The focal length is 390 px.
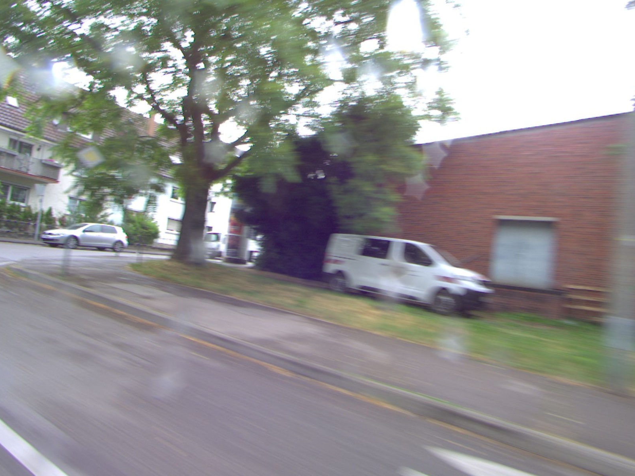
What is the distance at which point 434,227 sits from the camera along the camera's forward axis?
14.4 metres

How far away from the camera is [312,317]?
8715 millimetres

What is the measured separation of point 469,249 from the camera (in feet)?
44.7

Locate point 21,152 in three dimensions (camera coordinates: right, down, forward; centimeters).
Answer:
(-1831, -508, 2470)

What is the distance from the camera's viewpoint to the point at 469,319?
1038 cm

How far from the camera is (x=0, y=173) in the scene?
78.0 ft

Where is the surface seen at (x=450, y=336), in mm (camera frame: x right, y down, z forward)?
(2579, 1849, 7504)

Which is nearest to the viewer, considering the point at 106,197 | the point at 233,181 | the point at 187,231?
the point at 106,197

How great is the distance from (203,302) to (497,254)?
10.0m

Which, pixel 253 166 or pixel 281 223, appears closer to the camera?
pixel 253 166

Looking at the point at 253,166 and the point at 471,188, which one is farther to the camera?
the point at 471,188

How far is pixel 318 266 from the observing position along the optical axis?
16281 millimetres

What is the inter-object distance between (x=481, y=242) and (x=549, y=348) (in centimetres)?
658

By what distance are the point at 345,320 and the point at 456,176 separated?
26.8ft

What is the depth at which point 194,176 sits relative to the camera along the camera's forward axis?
12.4m

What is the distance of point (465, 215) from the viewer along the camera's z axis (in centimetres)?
1385

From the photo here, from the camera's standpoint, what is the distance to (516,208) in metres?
13.0

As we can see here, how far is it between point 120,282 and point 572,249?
13051mm

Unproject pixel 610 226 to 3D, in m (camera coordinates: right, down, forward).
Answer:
(8.77, -0.33, 11.60)

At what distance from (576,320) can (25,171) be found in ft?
95.1

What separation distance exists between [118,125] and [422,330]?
10364 millimetres

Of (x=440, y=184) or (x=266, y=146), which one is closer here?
(x=266, y=146)

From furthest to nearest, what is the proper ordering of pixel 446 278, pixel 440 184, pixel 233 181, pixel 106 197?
1. pixel 233 181
2. pixel 440 184
3. pixel 106 197
4. pixel 446 278
